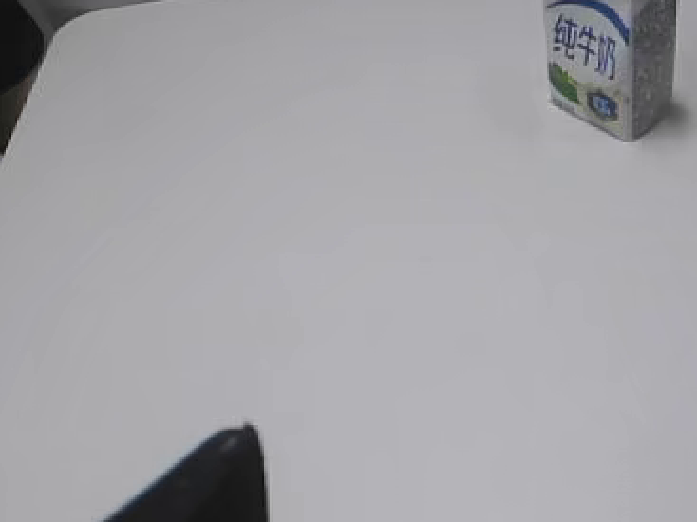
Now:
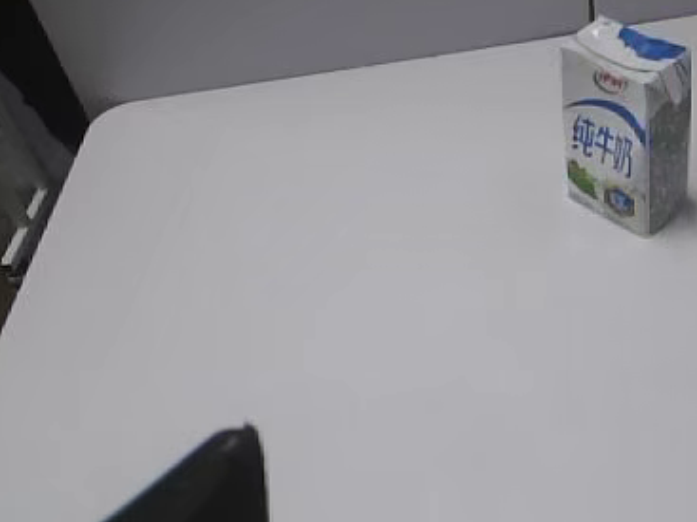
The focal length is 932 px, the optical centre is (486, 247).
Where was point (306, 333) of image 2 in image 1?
[283, 241]
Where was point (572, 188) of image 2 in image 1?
[554, 93]
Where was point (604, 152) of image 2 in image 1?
[587, 54]
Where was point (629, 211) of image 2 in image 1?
[612, 115]
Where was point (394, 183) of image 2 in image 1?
[372, 91]
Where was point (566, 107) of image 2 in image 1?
[548, 6]
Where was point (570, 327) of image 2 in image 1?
[552, 233]
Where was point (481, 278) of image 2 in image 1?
[462, 185]
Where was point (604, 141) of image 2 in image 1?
[587, 42]
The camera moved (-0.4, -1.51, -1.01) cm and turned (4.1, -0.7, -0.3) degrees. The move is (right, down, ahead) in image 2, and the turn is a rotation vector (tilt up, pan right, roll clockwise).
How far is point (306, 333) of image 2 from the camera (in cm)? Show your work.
Match in image 1: (283, 241)
Lens distortion: small
Corrected for the turn = (283, 241) rotated by (-4.1, 0.7, 0.3) degrees = (294, 307)
Disparity in y = 307 - 333 = -26 px
Pixels from centre = 307 - 247 = 60 px
Depth = (focal length · move down - pixels from centre · move ahead) / disparity = (932 · (-1.51) - 60 · (-1.01)) / (-26) = (-1407.32 - (-60.6)) / (-26) = -1346.72 / (-26) = 51.8 cm
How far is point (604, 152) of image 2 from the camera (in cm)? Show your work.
Match in image 1: (587, 54)
Lens distortion: small
Corrected for the turn = (587, 54) rotated by (-4.1, 0.7, 0.3) degrees = (598, 123)
Disparity in y = 123 - 152 = -29 px
Pixels from centre = 123 - 247 = -124 px
Depth = (focal length · move down - pixels from centre · move ahead) / disparity = (932 · (-1.51) - (-124) · (-1.01)) / (-29) = (-1407.32 - 125.24) / (-29) = -1532.56 / (-29) = 52.8 cm
